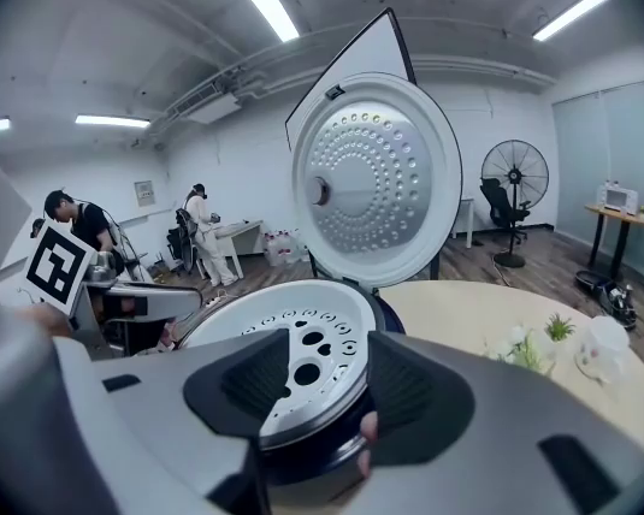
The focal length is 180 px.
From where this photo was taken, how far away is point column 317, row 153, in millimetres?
249 millimetres
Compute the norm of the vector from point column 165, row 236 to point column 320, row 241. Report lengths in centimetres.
491.9 centimetres
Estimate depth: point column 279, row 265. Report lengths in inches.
114.4 inches
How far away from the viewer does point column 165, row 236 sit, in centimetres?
352.4 centimetres
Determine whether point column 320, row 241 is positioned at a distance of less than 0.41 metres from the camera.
yes
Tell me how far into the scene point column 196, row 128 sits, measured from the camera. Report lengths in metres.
2.790 metres
